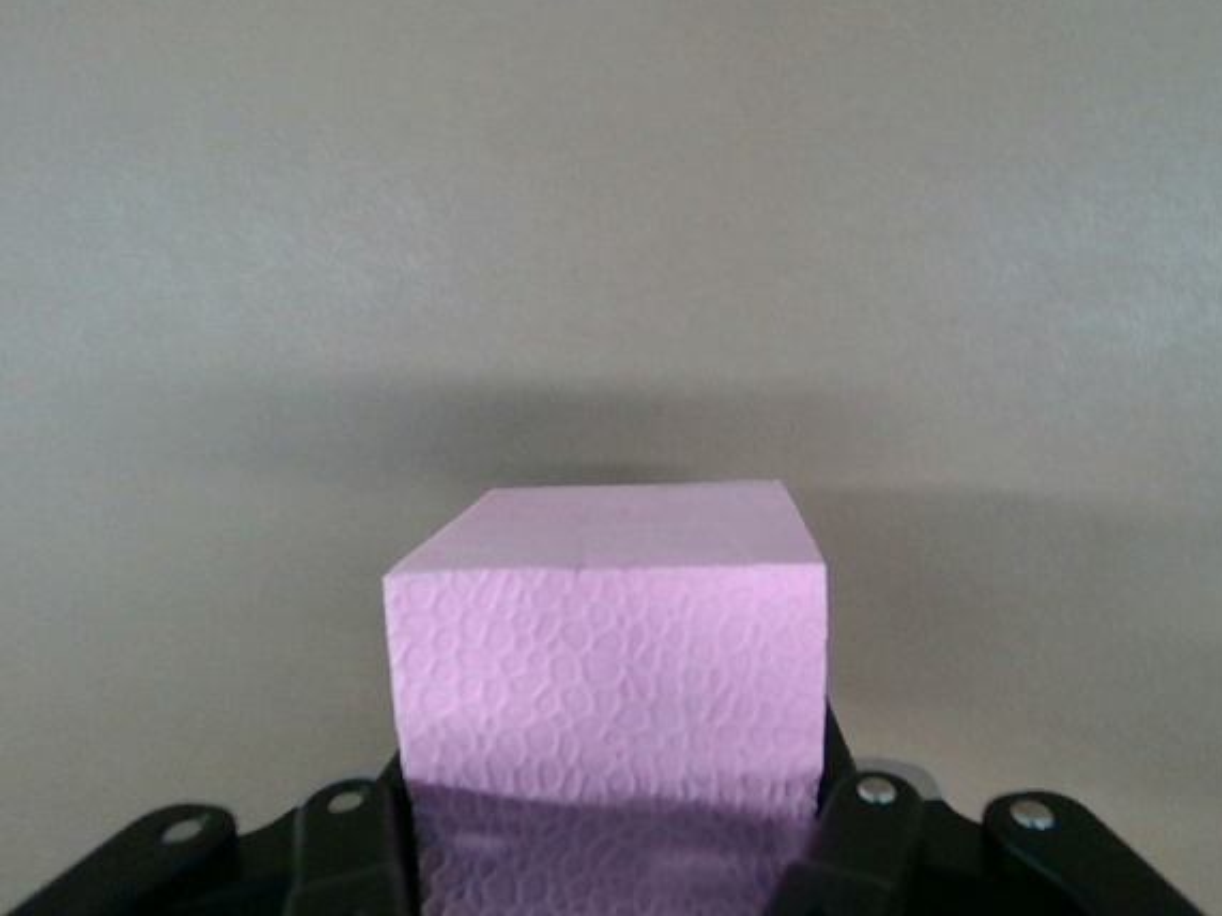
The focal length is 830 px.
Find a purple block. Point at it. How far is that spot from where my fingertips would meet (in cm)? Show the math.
Where the fingertips would meet: at (635, 707), depth ~ 16.4 cm
Purple block: at (611, 649), depth ~ 11.3 cm
Forward = object depth - fingertip depth = 11.3 - 16.4 = -5.1 cm
Right of the fingertips ~ 0.0 cm
Down from the fingertips ~ -2.7 cm
Straight-line distance = sqrt(forward**2 + right**2 + down**2) = sqrt((-5.1)**2 + 0.0**2 + (-2.7)**2) = 5.8 cm
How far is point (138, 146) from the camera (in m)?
0.28
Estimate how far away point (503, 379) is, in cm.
26.5
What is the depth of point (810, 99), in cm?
24.2
